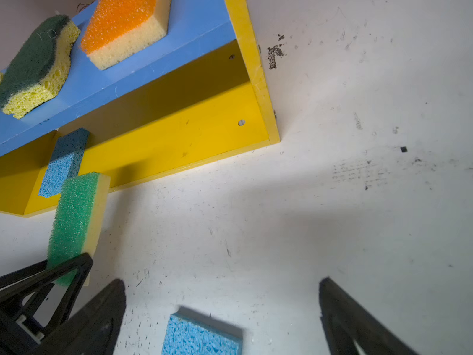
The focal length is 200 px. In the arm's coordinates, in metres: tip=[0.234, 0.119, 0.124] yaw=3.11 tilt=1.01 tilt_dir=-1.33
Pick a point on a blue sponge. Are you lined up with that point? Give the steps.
Blue sponge: pixel (64, 164)
Spot straight below the gripper: (269, 285)
Offset right in the picture ≈ -0.350 m
Offset up in the picture ≈ 0.188 m
Picture right, in the arm's axes = (cos(yaw), sin(yaw)) = (cos(3.11), sin(3.11)) = (-1.000, 0.032)
Picture up, in the arm's axes = (-sin(yaw), cos(yaw)) = (-0.032, -1.000)
Move = offset right × picture right + offset up × picture up = -0.350 × (-1.000, 0.032) + 0.188 × (-0.032, -1.000) = (0.344, -0.199) m
Goal = tip + move = (0.234, 0.119) + (0.344, -0.199) = (0.578, -0.080) m
Distance to move = √(0.344² + (-0.199)²) = 0.397 m
Lined up (within 0.02 m)? 0.397 ≥ 0.02, so no
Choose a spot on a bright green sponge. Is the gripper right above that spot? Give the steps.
Bright green sponge: pixel (78, 219)
Spot straight below the gripper: (269, 285)
Offset right in the picture ≈ -0.190 m
Offset up in the picture ≈ 0.062 m
Picture right, in the arm's axes = (cos(yaw), sin(yaw)) = (cos(3.11), sin(3.11)) = (-1.000, 0.032)
Picture up, in the arm's axes = (-sin(yaw), cos(yaw)) = (-0.032, -1.000)
Move = offset right × picture right + offset up × picture up = -0.190 × (-1.000, 0.032) + 0.062 × (-0.032, -1.000) = (0.188, -0.068) m
Goal = tip + move = (0.234, 0.119) + (0.188, -0.068) = (0.422, 0.051) m
Distance to move = √(0.188² + (-0.068)²) = 0.200 m
Lined up (within 0.02 m)? 0.200 ≥ 0.02, so no
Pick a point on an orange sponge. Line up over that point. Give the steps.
Orange sponge: pixel (127, 25)
Spot straight below the gripper: (269, 285)
Offset right in the picture ≈ -0.053 m
Offset up in the picture ≈ 0.159 m
Picture right, in the arm's axes = (cos(yaw), sin(yaw)) = (cos(3.11), sin(3.11)) = (-1.000, 0.032)
Picture up, in the arm's axes = (-sin(yaw), cos(yaw)) = (-0.032, -1.000)
Move = offset right × picture right + offset up × picture up = -0.053 × (-1.000, 0.032) + 0.159 × (-0.032, -1.000) = (0.048, -0.161) m
Goal = tip + move = (0.234, 0.119) + (0.048, -0.161) = (0.282, -0.042) m
Distance to move = √(0.048² + (-0.161)²) = 0.168 m
Lined up to begin with (within 0.02 m)? 0.168 ≥ 0.02, so no
